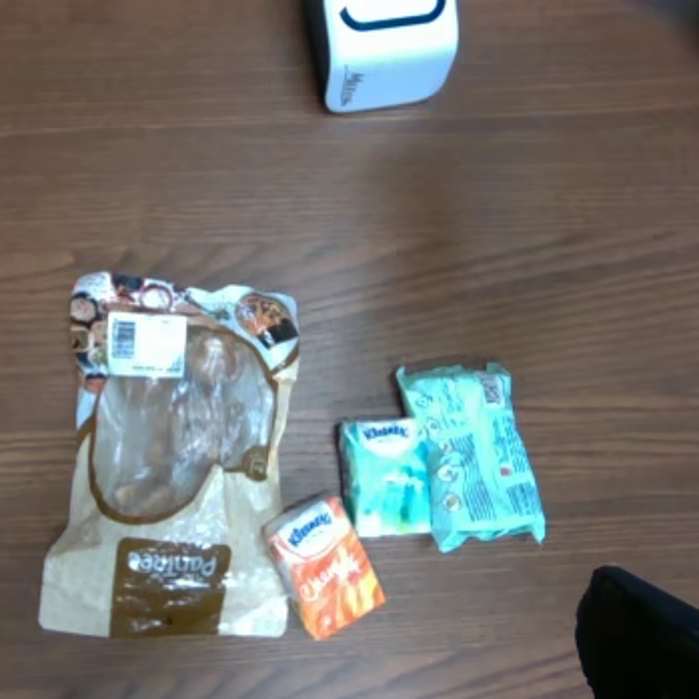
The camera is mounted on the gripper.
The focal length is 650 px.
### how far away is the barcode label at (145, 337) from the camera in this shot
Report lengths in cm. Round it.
approximately 41 cm

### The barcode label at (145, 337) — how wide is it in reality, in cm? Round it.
approximately 5 cm

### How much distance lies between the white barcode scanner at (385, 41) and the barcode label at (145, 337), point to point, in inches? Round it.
approximately 10 in

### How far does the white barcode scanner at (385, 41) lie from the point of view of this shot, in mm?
approximately 420 mm

